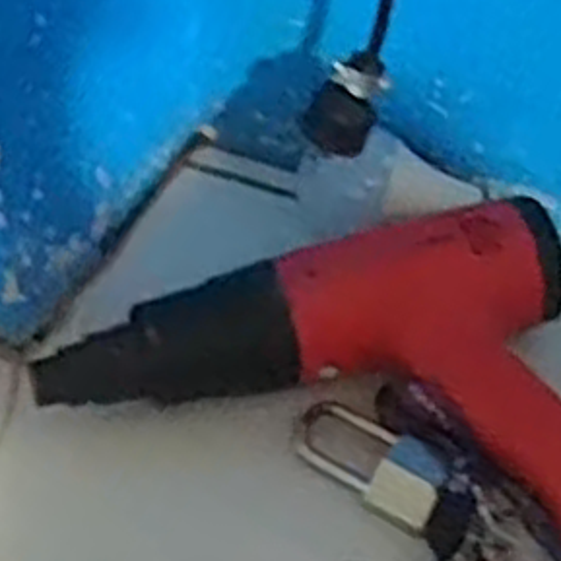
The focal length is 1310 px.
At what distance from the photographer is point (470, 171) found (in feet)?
2.46

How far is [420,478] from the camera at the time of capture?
640 millimetres

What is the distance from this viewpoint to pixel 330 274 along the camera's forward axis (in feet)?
2.17

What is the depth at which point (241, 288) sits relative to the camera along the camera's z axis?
655 millimetres

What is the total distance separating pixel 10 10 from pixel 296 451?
24.9 centimetres

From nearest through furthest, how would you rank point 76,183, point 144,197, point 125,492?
point 125,492, point 76,183, point 144,197

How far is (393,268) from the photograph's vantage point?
0.67 m

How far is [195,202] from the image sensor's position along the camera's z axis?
2.602 feet

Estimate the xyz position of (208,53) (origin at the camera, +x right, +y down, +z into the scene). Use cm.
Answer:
(-4.2, -13.3, 76.8)

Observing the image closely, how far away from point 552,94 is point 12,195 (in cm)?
28.7

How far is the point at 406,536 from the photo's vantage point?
0.63 metres

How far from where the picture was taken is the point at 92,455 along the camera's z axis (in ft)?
2.12

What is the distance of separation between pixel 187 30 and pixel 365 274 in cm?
18.6

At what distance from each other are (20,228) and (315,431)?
17.7cm

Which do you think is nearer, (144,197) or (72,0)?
(72,0)

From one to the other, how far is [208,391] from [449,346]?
12.2 centimetres

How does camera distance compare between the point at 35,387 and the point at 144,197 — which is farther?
the point at 144,197

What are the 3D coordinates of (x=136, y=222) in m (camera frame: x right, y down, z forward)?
(-0.084, -0.035, 0.785)

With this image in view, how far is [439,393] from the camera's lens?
647 mm

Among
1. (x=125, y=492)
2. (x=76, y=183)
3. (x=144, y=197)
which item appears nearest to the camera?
(x=125, y=492)

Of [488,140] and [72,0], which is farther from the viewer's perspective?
[488,140]

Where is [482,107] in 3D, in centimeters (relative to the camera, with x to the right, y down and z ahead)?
(11.2, -9.6, 72.4)

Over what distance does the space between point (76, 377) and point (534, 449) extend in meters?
0.22
